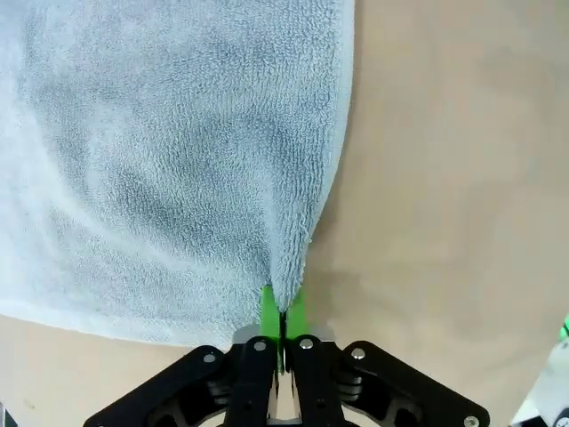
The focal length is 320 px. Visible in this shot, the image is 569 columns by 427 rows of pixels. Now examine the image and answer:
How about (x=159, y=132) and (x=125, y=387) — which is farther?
(x=125, y=387)

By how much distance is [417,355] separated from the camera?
0.163 m

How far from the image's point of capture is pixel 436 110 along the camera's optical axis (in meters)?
0.122

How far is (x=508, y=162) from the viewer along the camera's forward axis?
0.409 feet

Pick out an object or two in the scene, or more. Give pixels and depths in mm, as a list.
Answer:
- towel (177, 161): 135 mm

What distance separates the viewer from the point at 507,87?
0.372ft

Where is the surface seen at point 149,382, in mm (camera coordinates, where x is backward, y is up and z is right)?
(-84, -50, -41)

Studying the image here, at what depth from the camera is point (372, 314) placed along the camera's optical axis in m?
0.156

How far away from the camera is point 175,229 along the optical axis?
0.146 meters

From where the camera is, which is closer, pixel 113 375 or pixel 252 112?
pixel 252 112

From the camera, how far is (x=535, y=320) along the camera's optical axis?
0.496 feet

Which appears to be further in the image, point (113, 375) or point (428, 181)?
point (113, 375)

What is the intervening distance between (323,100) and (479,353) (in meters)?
0.172

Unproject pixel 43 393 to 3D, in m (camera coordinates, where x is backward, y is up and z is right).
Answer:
(-0.224, -0.175, -0.241)

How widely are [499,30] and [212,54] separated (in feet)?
0.425

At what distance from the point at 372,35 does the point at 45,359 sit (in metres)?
0.318

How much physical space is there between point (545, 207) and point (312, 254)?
127mm

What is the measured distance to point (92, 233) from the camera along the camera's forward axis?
15.3cm
